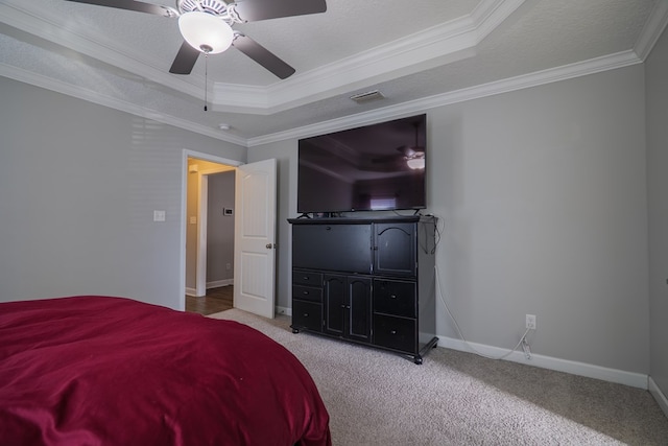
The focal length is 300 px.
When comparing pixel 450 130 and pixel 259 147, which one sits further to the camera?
pixel 259 147

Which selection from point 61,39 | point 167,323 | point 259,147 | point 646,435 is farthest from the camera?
point 259,147

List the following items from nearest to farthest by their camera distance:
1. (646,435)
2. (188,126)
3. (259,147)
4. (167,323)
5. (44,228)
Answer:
(167,323), (646,435), (44,228), (188,126), (259,147)

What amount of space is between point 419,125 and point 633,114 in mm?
1494

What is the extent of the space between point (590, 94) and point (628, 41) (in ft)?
1.19

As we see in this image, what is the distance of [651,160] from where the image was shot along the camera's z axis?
6.54 ft

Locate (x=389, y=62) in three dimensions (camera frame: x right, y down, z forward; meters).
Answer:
(0.47, -1.36, 2.50)

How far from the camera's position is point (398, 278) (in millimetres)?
2551

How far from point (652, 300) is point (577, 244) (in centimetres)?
53

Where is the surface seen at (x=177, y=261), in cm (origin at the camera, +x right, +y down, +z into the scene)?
(-182, 45, 346)

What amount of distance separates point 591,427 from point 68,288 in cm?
401

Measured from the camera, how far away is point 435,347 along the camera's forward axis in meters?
2.80

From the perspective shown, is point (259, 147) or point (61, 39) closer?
point (61, 39)

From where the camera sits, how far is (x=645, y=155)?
6.87 feet

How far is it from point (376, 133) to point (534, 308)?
2066 mm

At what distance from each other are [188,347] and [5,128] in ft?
8.99

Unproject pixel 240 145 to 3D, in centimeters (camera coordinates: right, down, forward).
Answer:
(-134, -111, 425)

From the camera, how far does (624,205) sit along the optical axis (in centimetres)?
215

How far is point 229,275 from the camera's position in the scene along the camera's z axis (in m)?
5.93

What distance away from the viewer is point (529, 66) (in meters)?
2.33

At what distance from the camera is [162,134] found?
336 cm

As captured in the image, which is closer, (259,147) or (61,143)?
(61,143)

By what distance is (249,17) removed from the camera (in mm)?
1527
